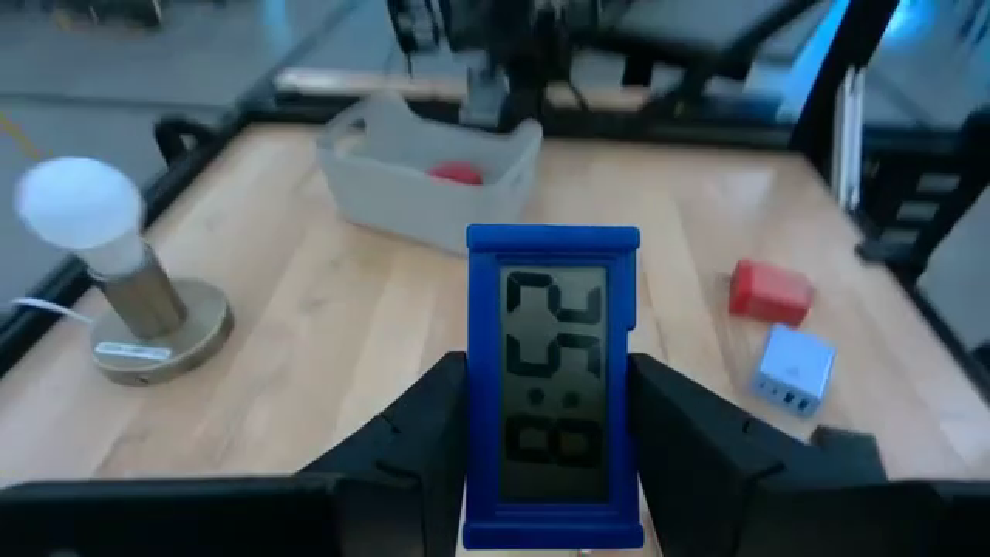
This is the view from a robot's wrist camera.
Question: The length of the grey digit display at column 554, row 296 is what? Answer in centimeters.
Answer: 4.6 centimeters, roughly.

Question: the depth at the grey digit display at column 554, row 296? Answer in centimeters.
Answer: Estimated at 9.9 centimeters.

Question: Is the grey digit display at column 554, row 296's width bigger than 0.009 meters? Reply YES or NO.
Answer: YES.

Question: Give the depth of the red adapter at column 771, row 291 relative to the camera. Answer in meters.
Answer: Roughly 0.417 meters from the viewpoint.

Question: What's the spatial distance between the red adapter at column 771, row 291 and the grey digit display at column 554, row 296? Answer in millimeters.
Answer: Looks like 384 millimeters.

